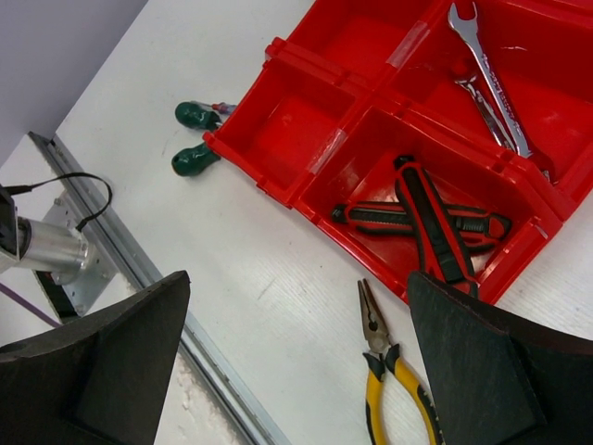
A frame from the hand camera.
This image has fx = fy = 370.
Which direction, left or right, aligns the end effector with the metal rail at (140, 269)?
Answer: left
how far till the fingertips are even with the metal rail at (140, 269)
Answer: about 0.196 metres
